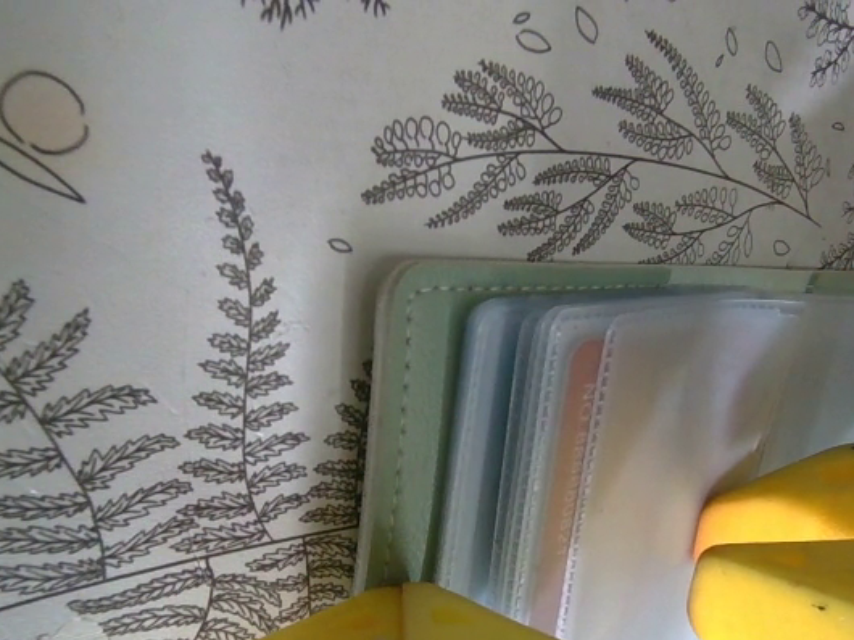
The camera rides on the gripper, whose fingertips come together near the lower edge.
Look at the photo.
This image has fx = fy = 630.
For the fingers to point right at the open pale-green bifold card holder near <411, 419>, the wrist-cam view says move up.
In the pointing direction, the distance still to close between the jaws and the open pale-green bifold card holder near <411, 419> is 0.6 centimeters.
